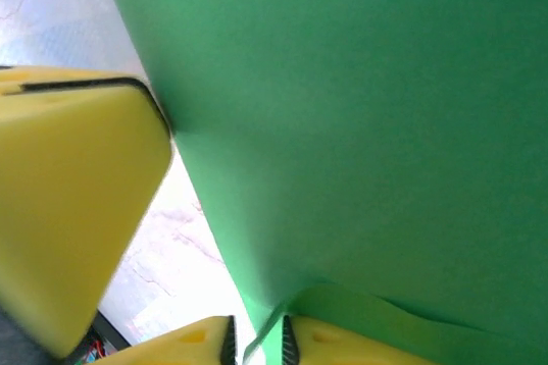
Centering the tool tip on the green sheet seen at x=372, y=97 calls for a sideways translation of 1.3 cm right.
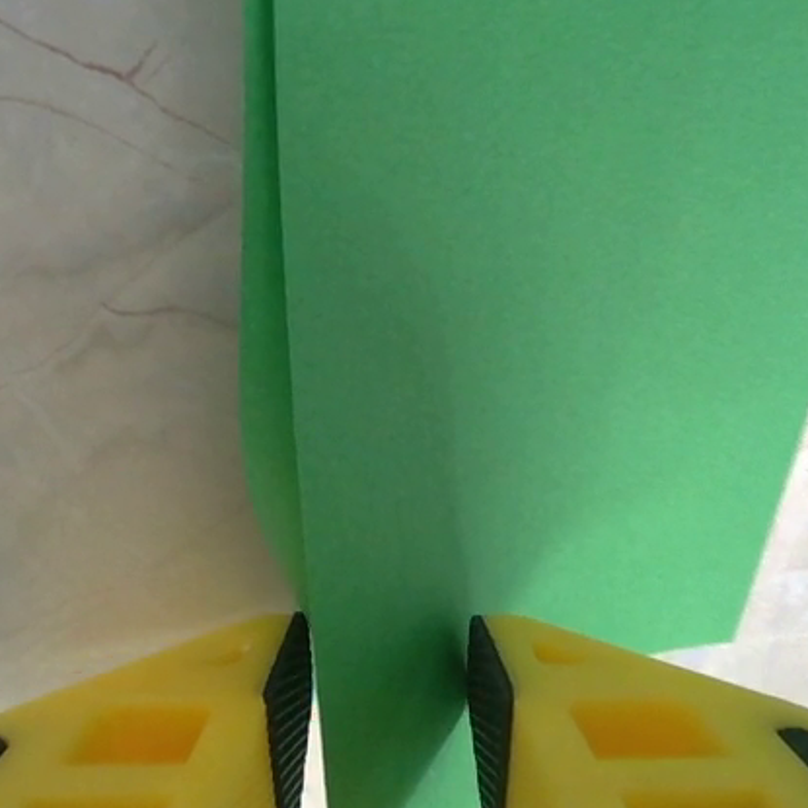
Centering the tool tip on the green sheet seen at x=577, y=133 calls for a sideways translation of 2.1 cm right.
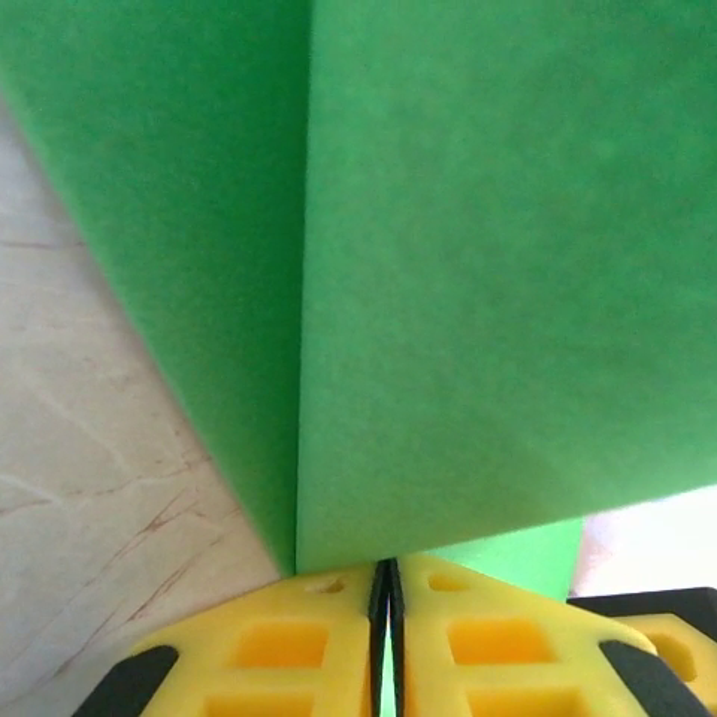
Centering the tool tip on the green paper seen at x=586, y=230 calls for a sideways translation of 1.8 cm right.
